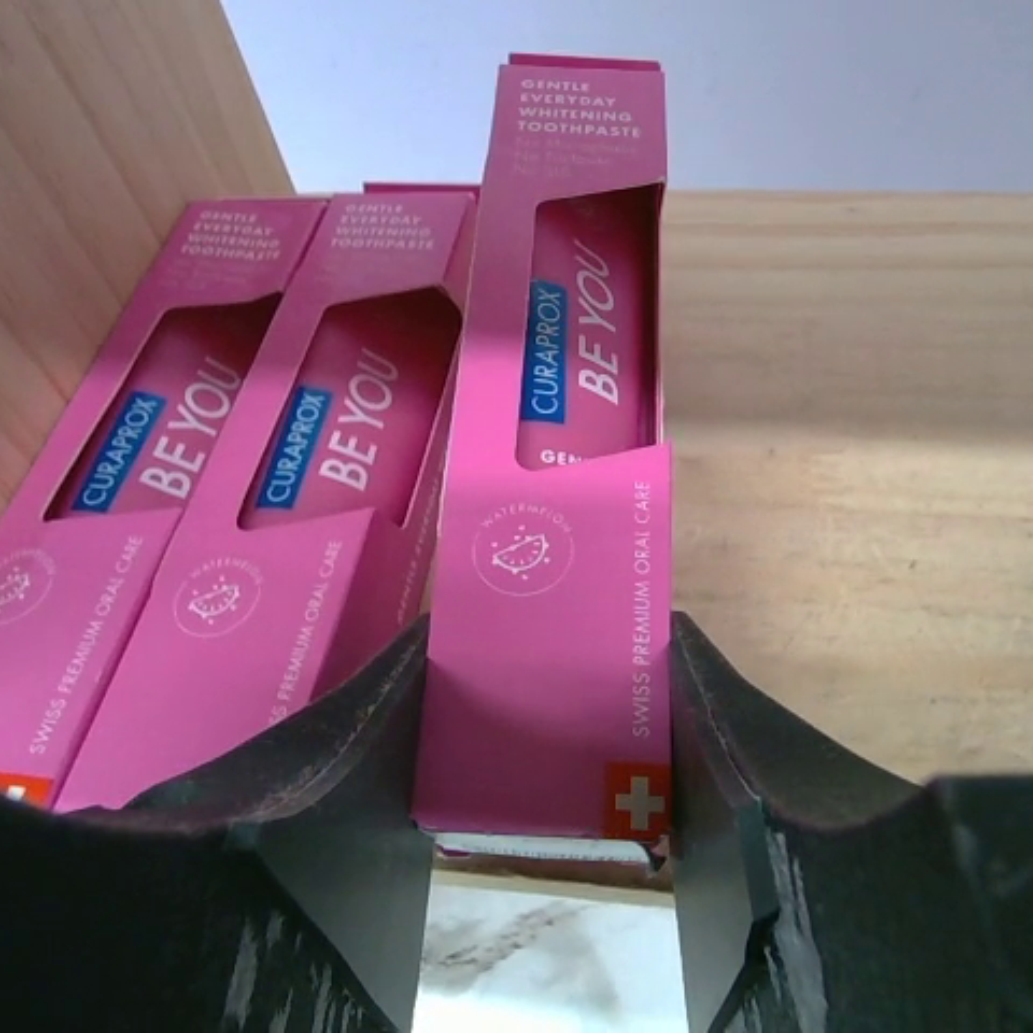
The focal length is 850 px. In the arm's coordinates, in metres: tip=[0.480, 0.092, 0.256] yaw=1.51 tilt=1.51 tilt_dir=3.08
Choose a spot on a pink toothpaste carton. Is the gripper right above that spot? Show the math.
Pink toothpaste carton: pixel (545, 747)
Where the gripper would land: (552, 632)
Gap right in the picture ≈ 0.002 m
Gap up in the picture ≈ -0.029 m
Picture right, in the arm's axes = (cos(yaw), sin(yaw)) = (cos(1.51), sin(1.51)) = (0.061, 0.998)
Picture up, in the arm's axes = (-sin(yaw), cos(yaw)) = (-0.998, 0.061)
Move = gap right × picture right + gap up × picture up = 0.002 × (0.061, 0.998) + (-0.029) × (-0.998, 0.061) = (0.029, 0.000) m
Target = tip + move = (0.480, 0.092) + (0.029, 0.000) = (0.509, 0.092) m
Distance to move = √(0.029² + 0.000²) = 0.029 m
Lined up (within 0.02 m)? 0.029 ≥ 0.02, so no
